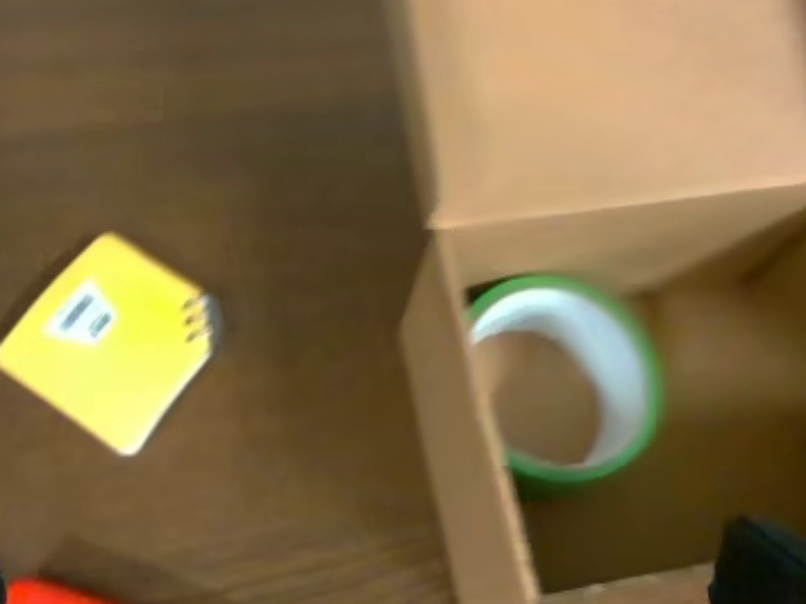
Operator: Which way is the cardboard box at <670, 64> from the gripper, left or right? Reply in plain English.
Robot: I'm going with right.
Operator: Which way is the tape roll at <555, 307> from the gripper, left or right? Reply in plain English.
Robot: I'm going with right.
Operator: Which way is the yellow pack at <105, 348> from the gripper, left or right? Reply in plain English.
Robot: I'm going with left.
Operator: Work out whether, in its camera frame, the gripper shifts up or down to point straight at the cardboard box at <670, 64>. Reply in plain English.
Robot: That's a move up.
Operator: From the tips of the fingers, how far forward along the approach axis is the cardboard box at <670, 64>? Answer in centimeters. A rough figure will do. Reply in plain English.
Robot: Close to 24 centimeters.
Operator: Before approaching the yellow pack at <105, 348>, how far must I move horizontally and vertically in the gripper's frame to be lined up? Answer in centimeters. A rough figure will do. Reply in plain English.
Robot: Move 12 centimeters left and 10 centimeters down.
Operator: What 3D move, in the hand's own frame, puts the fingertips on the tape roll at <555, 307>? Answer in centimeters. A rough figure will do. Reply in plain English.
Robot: The gripper should go 9 centimeters right, 8 centimeters down and 23 centimeters forward.
